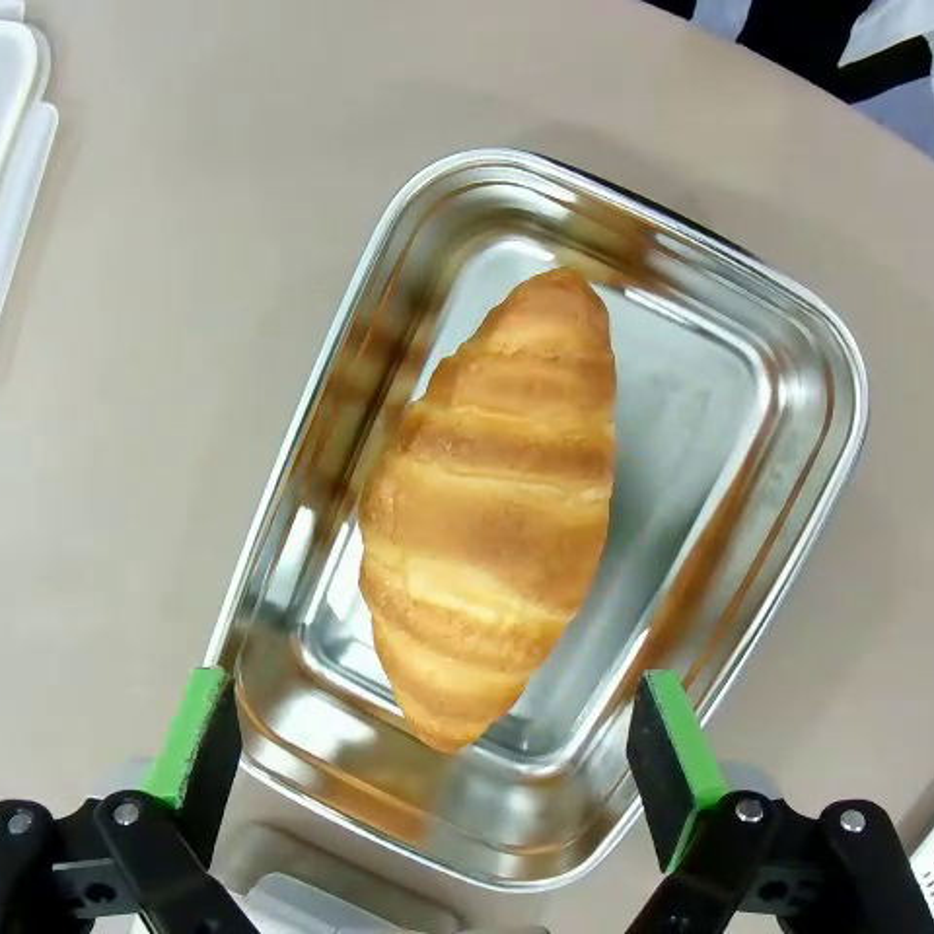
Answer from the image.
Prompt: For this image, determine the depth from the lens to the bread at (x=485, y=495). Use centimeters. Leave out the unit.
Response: 17.5

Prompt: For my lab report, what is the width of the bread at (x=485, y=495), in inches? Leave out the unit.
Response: 2.5

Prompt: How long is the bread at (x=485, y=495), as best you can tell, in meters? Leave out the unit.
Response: 0.127

